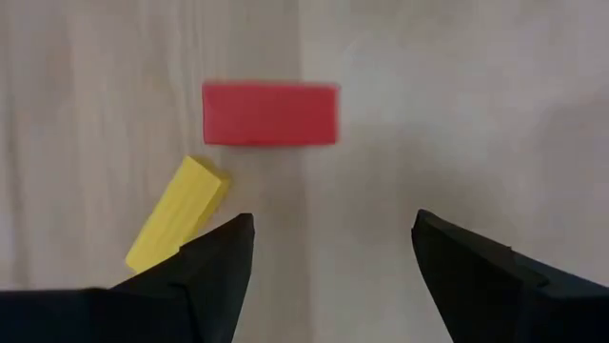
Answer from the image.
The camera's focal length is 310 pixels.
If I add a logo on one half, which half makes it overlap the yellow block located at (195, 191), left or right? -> left
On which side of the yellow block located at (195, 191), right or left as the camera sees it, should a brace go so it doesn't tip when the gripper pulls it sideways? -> right
